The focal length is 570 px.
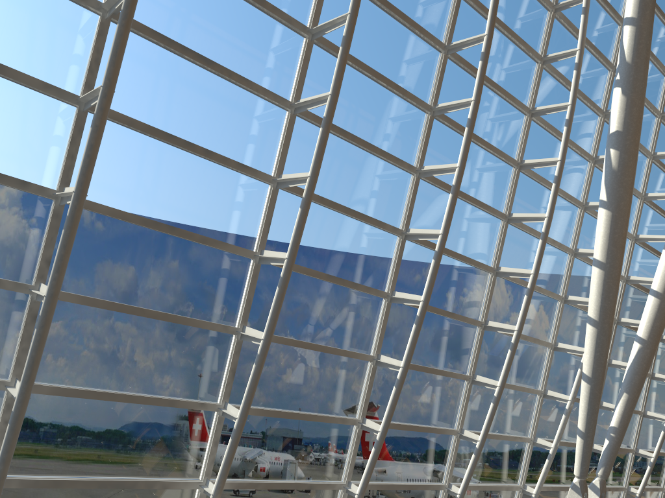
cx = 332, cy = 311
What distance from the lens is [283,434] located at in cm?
894

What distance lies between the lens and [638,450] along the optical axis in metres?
16.4

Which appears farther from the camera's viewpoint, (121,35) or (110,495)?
(110,495)

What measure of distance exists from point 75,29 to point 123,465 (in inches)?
209

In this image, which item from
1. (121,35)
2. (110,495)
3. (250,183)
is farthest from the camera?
(250,183)

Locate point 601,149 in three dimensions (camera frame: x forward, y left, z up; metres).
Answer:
(13.64, -6.41, 3.86)

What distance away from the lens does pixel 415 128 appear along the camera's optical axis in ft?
32.5

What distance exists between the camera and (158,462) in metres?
7.73

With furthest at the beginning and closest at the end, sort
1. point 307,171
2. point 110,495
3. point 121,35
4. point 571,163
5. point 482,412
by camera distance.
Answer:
point 571,163 > point 482,412 > point 307,171 > point 110,495 > point 121,35

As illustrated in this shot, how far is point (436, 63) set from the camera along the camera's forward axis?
10022 mm

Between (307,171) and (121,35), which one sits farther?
(307,171)

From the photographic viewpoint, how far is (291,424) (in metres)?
9.02

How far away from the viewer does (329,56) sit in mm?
8648

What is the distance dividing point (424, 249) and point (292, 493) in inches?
189

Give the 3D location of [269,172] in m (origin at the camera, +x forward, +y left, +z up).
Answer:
(8.25, 0.91, 2.00)

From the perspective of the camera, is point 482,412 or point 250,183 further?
point 482,412

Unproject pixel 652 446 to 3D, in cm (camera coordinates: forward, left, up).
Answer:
(1735, -969, -411)

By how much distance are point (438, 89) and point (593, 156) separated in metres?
5.37

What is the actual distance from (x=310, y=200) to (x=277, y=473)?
14.1ft

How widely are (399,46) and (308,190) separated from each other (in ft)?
12.1

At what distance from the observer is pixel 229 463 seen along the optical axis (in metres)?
7.74

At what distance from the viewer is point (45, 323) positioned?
5.94 meters

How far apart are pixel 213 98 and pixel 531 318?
27.6ft
